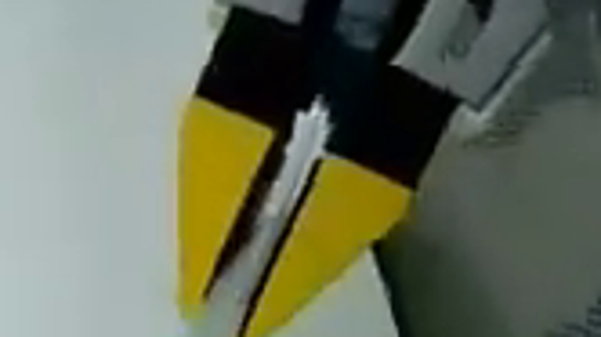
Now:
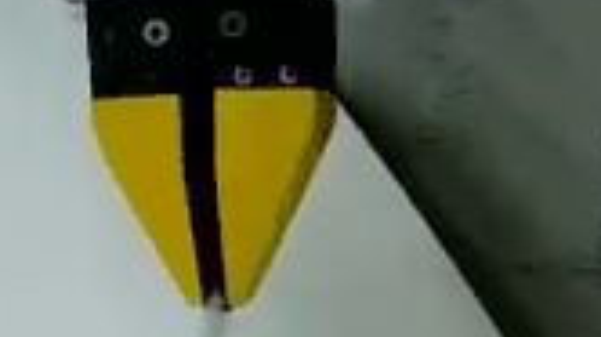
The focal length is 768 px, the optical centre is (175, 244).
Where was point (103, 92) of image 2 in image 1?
[205, 93]
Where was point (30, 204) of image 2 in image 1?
[31, 169]
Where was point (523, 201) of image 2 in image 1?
out of view
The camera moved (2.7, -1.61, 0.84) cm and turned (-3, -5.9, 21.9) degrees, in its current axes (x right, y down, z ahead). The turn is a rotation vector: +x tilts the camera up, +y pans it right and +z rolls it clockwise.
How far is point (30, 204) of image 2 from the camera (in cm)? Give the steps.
Same point in image 1: (31, 169)
Lens distortion: small
With the camera's turn undone = (31, 169) rotated by (3, 5.9, -21.9) degrees = (84, 174)
Shift in x = 84 − 30 = 54 px
Pixels from centre = 84 − 175 = -91 px
Depth = (focal length × move right − pixels from centre × move ahead) / shift = (768 × 2.7 − (-91) × 0.84) / 54 = (2073.6 − (-76.44)) / 54 = 2150.04 / 54 = 39.8 cm
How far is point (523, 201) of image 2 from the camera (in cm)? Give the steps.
Same point in image 1: out of view, so can't triangulate
Depth ≈ 27.7 cm
